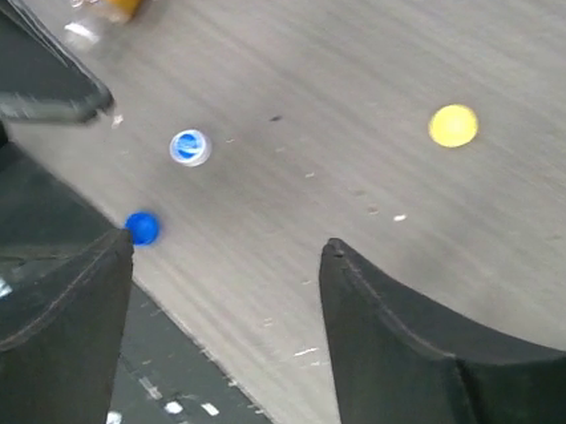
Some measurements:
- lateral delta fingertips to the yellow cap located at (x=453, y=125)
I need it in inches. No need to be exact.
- Right by 7in
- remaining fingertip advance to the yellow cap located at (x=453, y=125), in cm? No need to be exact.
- 21cm
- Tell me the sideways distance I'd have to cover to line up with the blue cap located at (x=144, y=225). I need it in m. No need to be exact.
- Left by 0.08m
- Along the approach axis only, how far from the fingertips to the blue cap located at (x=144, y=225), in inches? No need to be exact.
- 8in
